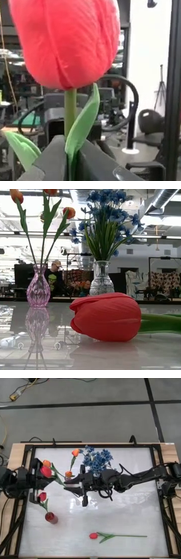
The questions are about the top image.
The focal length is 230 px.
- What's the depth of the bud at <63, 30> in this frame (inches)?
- 3.2 in.
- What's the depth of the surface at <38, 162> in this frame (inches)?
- 2.9 in.
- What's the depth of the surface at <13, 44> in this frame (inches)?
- 189.3 in.
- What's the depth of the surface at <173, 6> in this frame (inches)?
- 28.5 in.
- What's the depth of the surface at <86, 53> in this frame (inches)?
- 3.4 in.
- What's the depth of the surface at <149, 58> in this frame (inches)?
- 211.4 in.
